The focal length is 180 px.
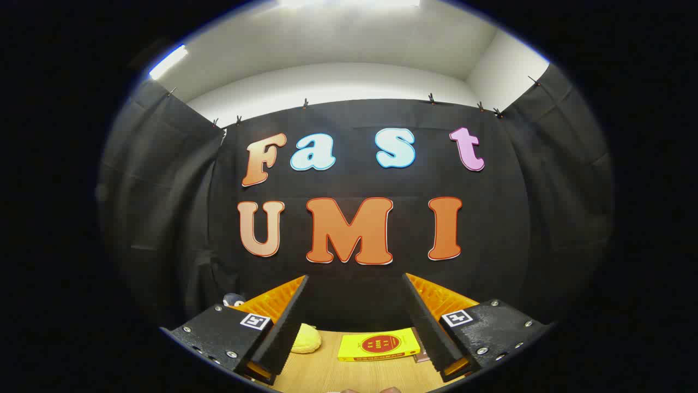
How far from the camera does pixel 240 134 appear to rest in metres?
0.942

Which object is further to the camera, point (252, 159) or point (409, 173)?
point (252, 159)

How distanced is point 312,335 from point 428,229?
64.0cm

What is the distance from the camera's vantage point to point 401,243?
0.687m

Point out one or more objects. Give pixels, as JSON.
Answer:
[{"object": "yellow box", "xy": [379, 345]}]

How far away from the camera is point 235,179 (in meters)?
0.869

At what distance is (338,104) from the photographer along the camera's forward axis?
883mm

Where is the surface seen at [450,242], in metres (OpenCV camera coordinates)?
(0.404, 0.189, 0.666)

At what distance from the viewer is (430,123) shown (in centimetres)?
79.2

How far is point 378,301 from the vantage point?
641 millimetres

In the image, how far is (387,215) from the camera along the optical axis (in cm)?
71.6

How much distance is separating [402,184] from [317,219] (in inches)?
15.82

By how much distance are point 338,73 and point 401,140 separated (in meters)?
0.909

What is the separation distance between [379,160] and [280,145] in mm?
542

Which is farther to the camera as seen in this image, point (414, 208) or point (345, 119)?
point (345, 119)

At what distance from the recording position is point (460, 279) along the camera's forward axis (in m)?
0.623

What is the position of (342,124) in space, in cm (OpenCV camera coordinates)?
(-6.7, -46.7, 84.2)

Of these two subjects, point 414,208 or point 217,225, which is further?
point 217,225
